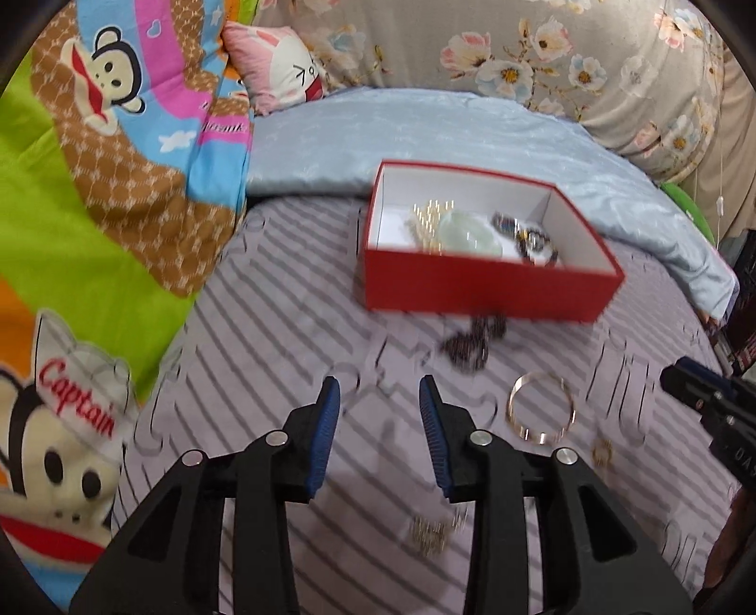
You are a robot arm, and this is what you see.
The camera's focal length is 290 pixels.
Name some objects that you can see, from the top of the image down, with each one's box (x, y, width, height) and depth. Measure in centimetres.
1. light blue quilt: [247, 88, 492, 231]; 42.2 cm
2. red box: [363, 161, 261, 161]; 20.8 cm
3. gold chain jewelry: [412, 200, 42, 54]; 29.6 cm
4. gold ring: [506, 372, 70, 74]; 16.9 cm
5. gold chain jewelry: [411, 506, 57, 51]; 12.6 cm

